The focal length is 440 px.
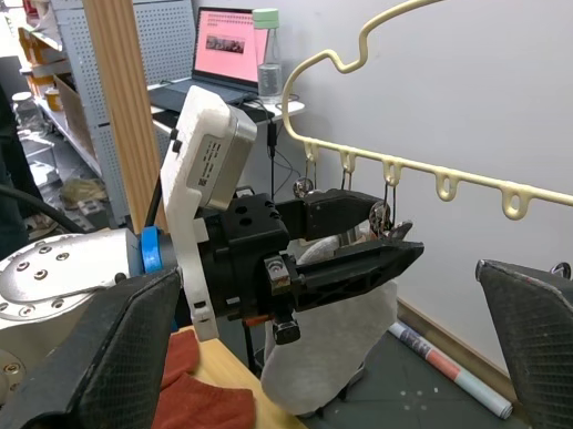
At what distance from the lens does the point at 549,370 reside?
75 millimetres

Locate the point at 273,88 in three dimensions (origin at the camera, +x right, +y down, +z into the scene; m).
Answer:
(-0.034, -0.328, 1.145)

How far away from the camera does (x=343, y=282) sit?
188 millimetres

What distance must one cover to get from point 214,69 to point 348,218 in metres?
1.20

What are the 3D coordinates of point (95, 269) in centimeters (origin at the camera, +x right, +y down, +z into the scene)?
(-7.9, 2.3, 17.8)

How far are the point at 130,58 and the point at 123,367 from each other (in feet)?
1.11

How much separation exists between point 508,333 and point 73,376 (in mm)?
85

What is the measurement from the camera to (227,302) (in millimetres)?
188

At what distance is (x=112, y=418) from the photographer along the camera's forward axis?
6.6cm

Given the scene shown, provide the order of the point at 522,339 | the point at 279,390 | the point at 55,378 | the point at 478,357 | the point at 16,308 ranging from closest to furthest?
the point at 55,378
the point at 522,339
the point at 16,308
the point at 279,390
the point at 478,357

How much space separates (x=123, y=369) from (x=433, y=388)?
3.745 ft

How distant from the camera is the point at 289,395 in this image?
0.32m

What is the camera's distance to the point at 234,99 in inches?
44.74

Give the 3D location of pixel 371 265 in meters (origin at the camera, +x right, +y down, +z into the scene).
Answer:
(0.039, 0.024, 0.192)

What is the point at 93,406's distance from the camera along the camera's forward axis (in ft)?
0.20

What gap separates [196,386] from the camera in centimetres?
37.0

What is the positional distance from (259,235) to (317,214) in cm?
5.3

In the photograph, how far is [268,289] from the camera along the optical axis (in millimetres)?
184

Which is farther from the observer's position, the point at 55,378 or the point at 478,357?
the point at 478,357

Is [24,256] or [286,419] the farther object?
[286,419]

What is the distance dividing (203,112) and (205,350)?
1.044ft

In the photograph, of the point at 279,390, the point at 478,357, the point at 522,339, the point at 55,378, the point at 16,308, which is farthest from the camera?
the point at 478,357

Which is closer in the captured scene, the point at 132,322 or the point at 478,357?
the point at 132,322
